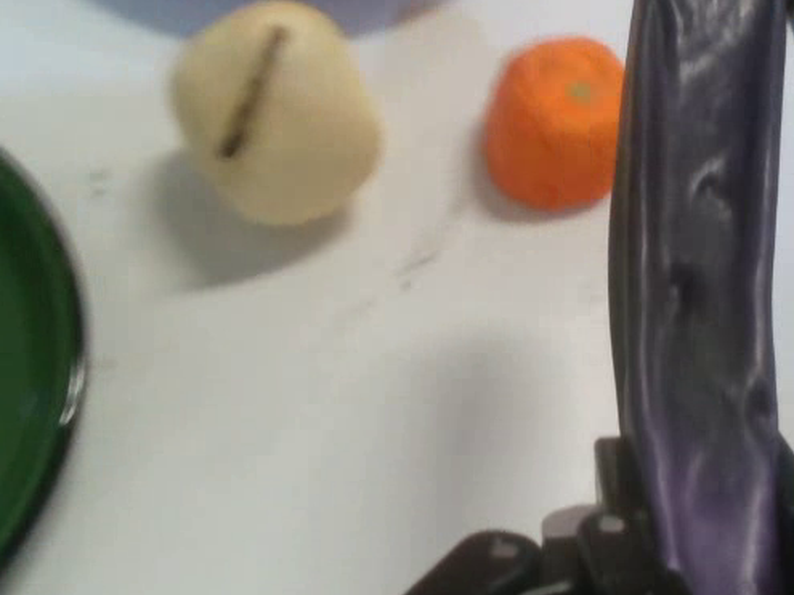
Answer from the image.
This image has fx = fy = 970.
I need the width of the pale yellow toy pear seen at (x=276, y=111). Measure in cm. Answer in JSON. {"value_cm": 6.4}
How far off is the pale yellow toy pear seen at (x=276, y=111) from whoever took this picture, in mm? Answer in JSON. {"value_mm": 315}
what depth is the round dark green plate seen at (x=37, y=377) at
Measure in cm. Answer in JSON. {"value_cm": 33.3}
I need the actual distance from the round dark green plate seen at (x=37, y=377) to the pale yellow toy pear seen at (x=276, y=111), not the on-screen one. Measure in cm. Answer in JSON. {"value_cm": 12.3}
